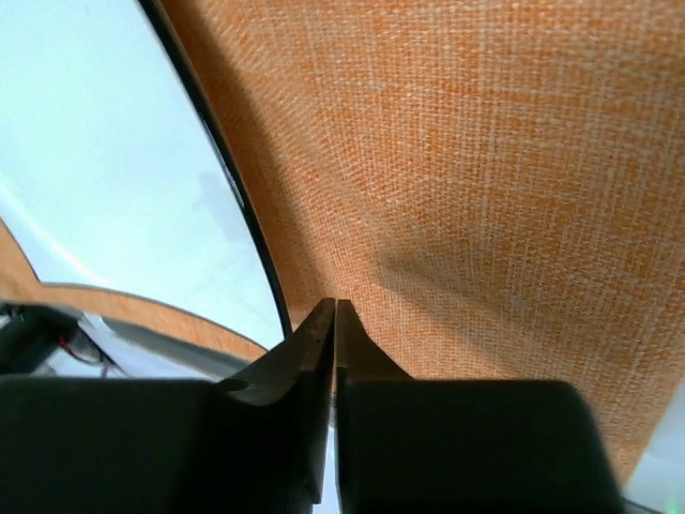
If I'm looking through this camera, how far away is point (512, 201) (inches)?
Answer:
about 4.2 in
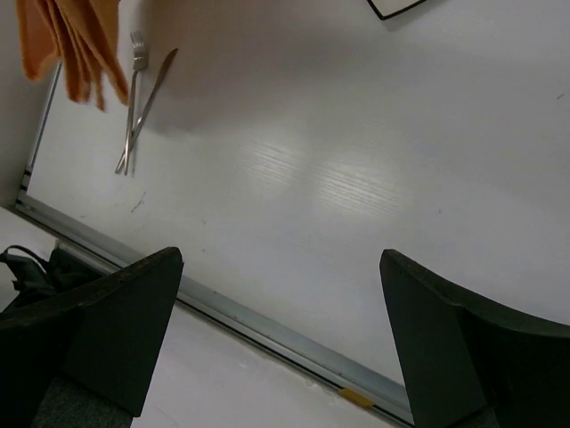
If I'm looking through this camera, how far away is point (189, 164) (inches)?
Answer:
about 20.0 in
